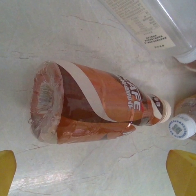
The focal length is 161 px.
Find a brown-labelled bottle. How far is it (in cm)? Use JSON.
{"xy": [96, 106], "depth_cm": 9.8}
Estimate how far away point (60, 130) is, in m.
0.090
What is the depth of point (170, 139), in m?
0.255
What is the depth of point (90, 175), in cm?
17.9
